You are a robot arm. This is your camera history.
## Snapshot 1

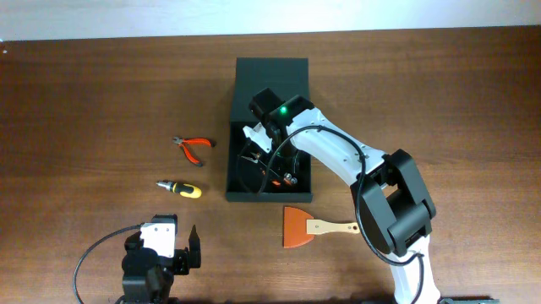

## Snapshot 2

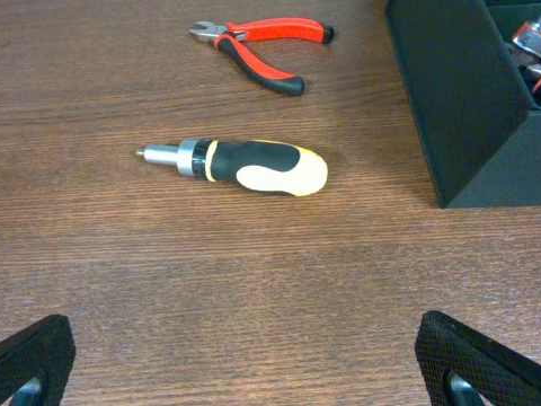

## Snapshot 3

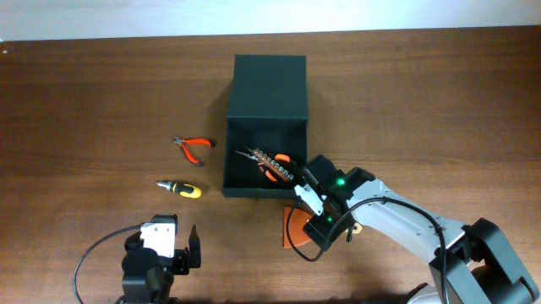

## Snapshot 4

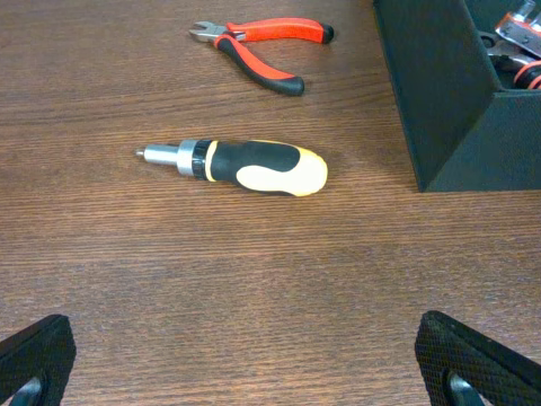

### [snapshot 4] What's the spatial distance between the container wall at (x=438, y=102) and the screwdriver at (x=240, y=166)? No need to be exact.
11 cm

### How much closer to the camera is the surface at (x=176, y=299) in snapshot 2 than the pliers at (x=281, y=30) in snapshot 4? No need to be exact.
9 cm

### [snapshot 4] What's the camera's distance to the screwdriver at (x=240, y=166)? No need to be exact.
20 cm

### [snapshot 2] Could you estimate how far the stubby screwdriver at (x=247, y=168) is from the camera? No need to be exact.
20 cm

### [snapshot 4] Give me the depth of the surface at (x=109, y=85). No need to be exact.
27 cm

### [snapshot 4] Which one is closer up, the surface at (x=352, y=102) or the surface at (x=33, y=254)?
the surface at (x=33, y=254)

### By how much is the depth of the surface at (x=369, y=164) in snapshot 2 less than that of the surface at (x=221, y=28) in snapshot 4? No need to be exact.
5 cm

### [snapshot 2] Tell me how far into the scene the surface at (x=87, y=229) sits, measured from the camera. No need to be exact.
21 cm

